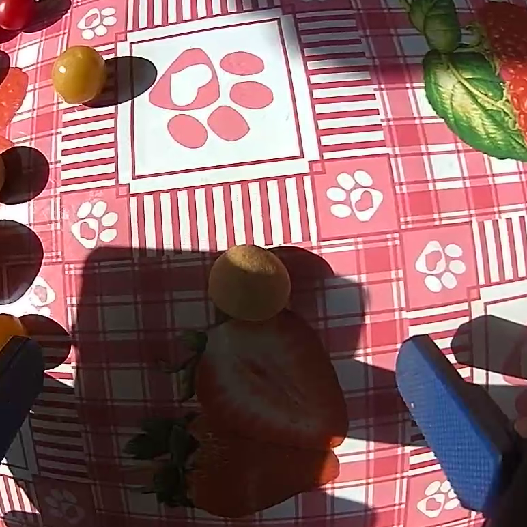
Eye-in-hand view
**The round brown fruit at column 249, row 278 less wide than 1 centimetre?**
no

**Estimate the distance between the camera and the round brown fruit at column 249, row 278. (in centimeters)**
13.0

